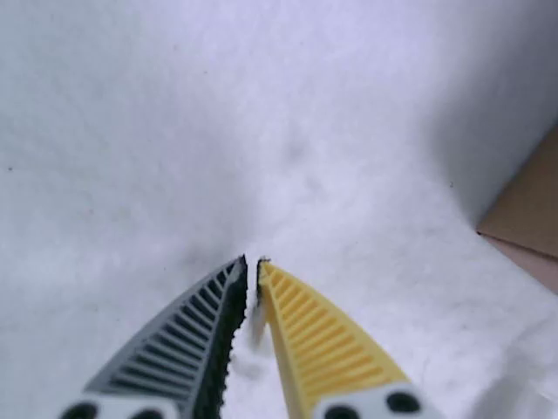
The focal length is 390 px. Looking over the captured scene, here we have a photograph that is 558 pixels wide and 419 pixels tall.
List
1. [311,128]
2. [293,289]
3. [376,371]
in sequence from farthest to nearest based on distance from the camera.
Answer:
[311,128], [293,289], [376,371]

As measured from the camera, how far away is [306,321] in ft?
0.335

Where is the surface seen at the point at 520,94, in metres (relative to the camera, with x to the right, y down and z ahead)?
(0.086, -0.041, 0.141)

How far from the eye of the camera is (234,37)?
13.1 cm

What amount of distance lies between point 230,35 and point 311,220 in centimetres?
6.8

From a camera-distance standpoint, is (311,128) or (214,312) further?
(311,128)

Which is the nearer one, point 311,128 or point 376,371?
point 376,371

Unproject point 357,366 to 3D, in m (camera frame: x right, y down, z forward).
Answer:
(0.017, 0.035, 0.088)

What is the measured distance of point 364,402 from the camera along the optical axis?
0.250 ft

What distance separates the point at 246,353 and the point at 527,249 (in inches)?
3.87

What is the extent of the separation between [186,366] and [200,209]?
0.060 metres

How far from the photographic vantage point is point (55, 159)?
0.431ft

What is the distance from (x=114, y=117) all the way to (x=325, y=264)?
0.087m

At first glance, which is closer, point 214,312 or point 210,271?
point 214,312

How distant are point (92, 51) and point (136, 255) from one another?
0.068m

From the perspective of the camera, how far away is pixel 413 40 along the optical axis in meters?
0.136

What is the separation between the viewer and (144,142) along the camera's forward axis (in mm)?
132

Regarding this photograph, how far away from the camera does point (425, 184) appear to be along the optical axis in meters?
0.142

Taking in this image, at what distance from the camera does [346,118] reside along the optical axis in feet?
0.448

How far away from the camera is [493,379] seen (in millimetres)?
151

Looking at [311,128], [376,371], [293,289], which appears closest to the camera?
[376,371]

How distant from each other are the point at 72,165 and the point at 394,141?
4.34 inches

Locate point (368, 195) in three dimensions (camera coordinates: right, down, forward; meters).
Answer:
(0.031, -0.005, 0.140)
